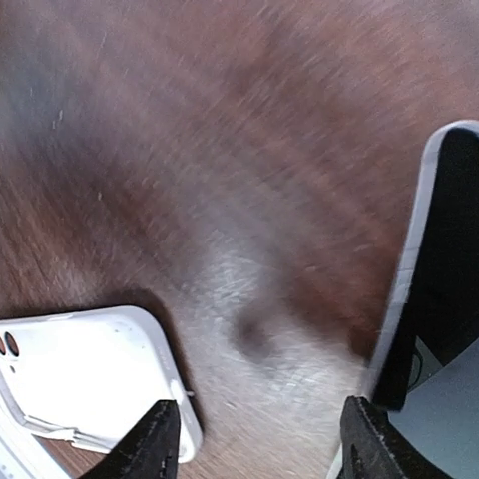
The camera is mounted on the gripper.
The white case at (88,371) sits 97 mm from the gripper's fingertips.
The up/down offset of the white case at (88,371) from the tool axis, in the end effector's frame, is 30 mm down.
